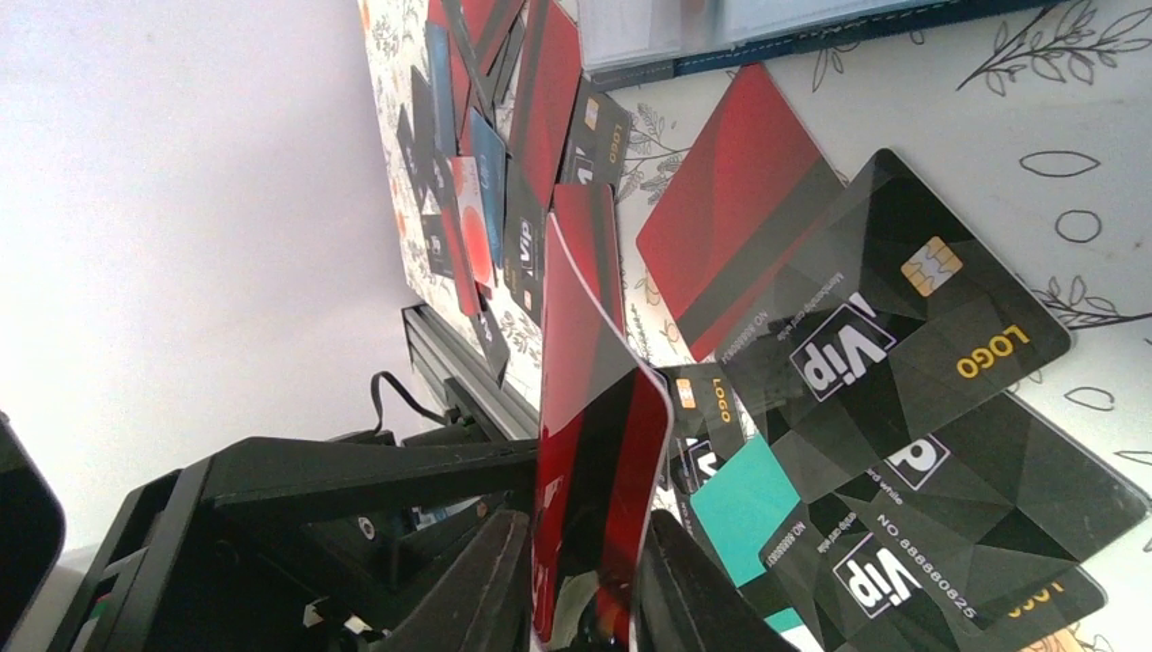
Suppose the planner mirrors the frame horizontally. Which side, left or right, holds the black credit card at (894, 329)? Left
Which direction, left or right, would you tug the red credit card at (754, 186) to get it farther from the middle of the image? Right
